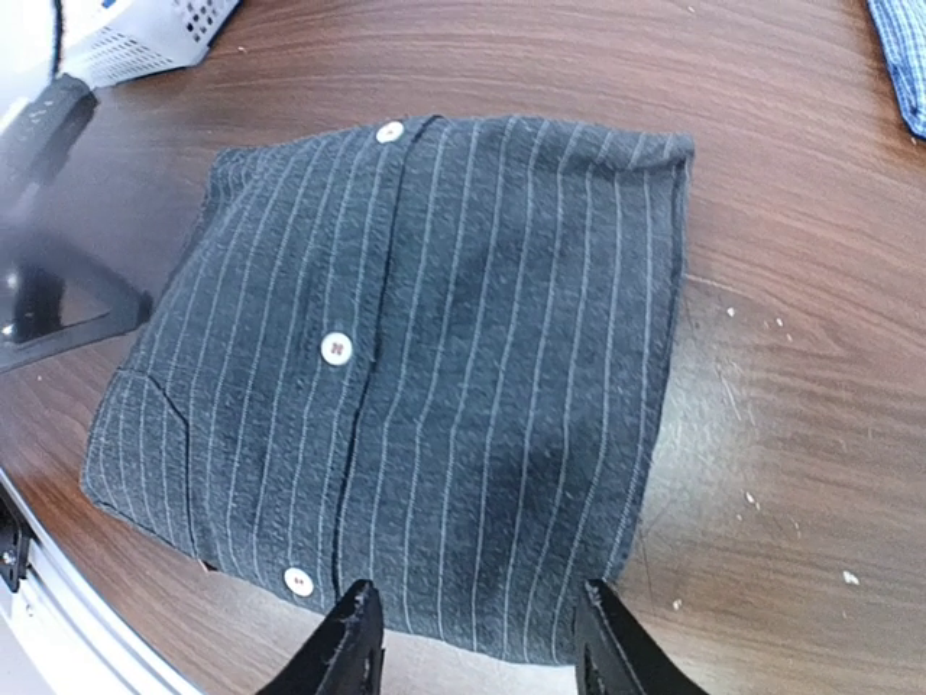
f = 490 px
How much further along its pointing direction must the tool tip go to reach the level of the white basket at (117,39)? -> About 11.0 inches
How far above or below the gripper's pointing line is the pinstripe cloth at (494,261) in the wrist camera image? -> Up: 1.8 inches
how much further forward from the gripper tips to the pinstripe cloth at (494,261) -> About 4.1 inches
